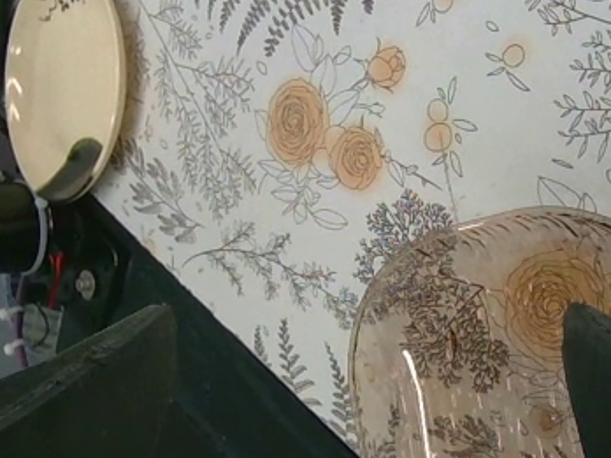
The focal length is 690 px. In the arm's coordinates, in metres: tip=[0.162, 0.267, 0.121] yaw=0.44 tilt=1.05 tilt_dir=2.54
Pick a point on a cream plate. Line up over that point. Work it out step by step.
Cream plate: at (64, 78)
Where the gripper would land: (584, 287)
Gap right in the image ≈ -0.351 m
Gap up in the image ≈ 0.114 m
Image right, in the arm's axes = (cos(yaw), sin(yaw)) = (cos(0.44), sin(0.44)) = (0.905, 0.426)
Image up, in the arm's axes = (-sin(yaw), cos(yaw)) = (-0.426, 0.905)
Move = gap right * image right + gap up * image up = -0.351 * (0.905, 0.426) + 0.114 * (-0.426, 0.905) = (-0.366, -0.046) m
New position = tip + move = (0.162, 0.267) + (-0.366, -0.046) = (-0.204, 0.221) m
Length of the move = sqrt((-0.366)^2 + (-0.046)^2) = 0.369 m
Already lined up (within 0.02 m)? 0.369 >= 0.02, so no
